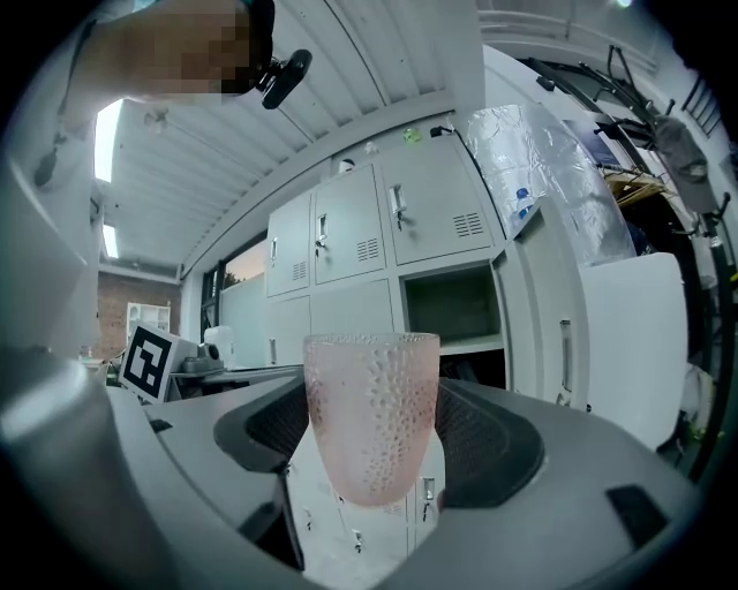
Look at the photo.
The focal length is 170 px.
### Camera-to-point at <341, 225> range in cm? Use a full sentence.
Looking through the camera, the point at <341, 225> is about 57.1 cm away.

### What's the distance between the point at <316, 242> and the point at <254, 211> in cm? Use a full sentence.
The point at <254, 211> lies at a distance from the point at <316, 242> of about 178.5 cm.

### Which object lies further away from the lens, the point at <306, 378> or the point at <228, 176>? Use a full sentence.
Looking at the point at <306, 378> and the point at <228, 176>, the one further back is the point at <228, 176>.

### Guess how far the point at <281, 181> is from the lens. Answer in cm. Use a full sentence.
The z-distance from the camera to the point at <281, 181> is 144.9 cm.

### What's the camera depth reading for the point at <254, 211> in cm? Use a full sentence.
The point at <254, 211> sits 168.6 cm from the camera.

